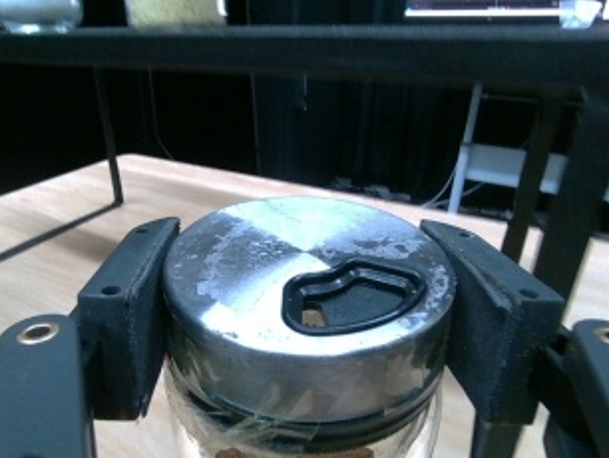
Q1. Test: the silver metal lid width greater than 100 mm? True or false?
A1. false

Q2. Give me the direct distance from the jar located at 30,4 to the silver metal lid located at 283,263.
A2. 277 mm

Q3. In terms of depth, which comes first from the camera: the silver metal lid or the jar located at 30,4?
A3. the silver metal lid

